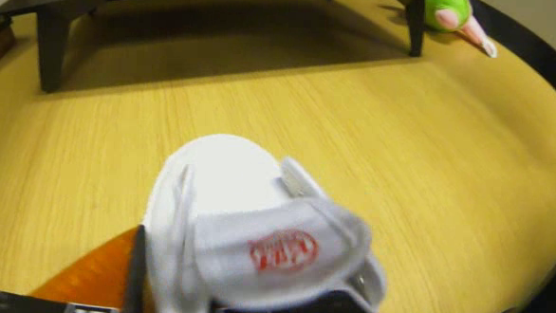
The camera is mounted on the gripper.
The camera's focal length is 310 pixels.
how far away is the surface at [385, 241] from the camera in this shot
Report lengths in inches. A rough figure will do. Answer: 7in or so.
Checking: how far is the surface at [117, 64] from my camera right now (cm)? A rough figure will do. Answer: Close to 27cm.
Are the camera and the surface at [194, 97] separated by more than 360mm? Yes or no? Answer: no
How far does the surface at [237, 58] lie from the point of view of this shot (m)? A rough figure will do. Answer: I'd say 0.30m.
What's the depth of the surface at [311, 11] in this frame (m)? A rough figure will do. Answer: It's roughly 0.42m from the lens.
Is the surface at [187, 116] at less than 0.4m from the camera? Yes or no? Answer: yes
